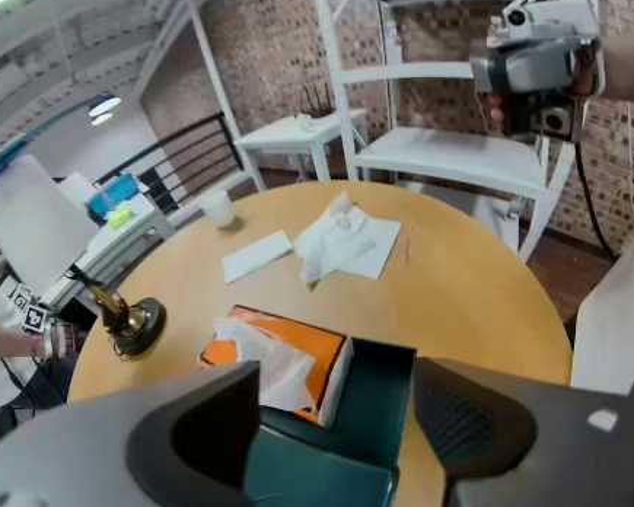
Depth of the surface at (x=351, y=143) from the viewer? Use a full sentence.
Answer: The distance from the camera to the surface at (x=351, y=143) is 41.5 in.
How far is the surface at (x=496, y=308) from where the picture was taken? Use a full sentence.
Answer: Relative to the camera, the surface at (x=496, y=308) sits at a depth of 9.6 in.
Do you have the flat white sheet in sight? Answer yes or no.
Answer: yes
